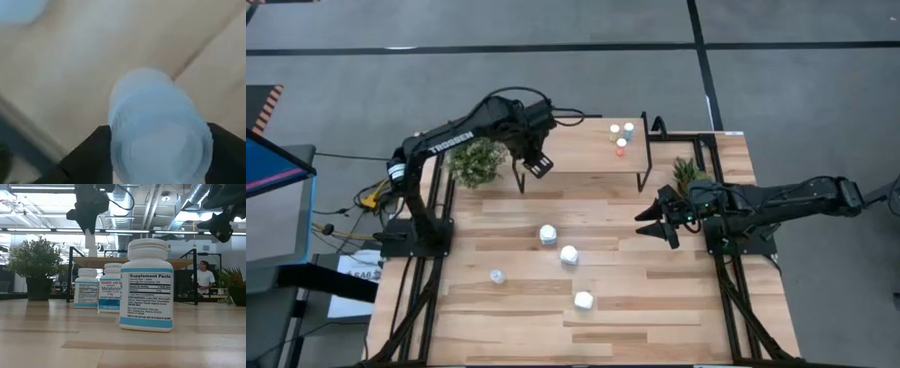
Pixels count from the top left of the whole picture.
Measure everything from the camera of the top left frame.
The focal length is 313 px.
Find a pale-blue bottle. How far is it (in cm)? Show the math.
Pixel: (158, 136)
Edge pixels: (112, 137), (209, 129)
Apparent size = sqrt((209 - 112)^2 + (137 - 129)^2) = 97 px
Physical size: about 2.8 cm
Distance = focal length * physical size / apparent size = 313 * 2.8 / 97 = 9.0 cm
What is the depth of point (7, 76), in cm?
17.8
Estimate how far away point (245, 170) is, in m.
0.071
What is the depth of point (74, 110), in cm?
17.9
